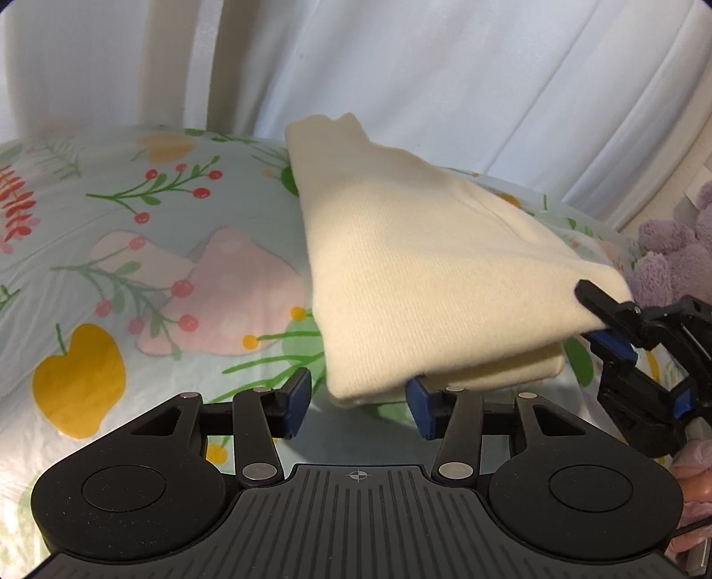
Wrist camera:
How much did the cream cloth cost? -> I can't tell its price from the photo.
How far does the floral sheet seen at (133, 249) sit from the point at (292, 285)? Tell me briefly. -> Roughly 11.0 cm in a straight line.
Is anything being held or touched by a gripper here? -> The black gripper at the right is holding a corner of the cream cloth, while the one in the foreground has nothing clearly between its fingers.
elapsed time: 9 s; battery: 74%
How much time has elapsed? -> 9 seconds
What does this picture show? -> A folded cream-coloured cloth lies on a sheet printed with fruit, leaves and berries, with a white curtain behind it, a black gripper in the foreground and another black gripper at the right edge.
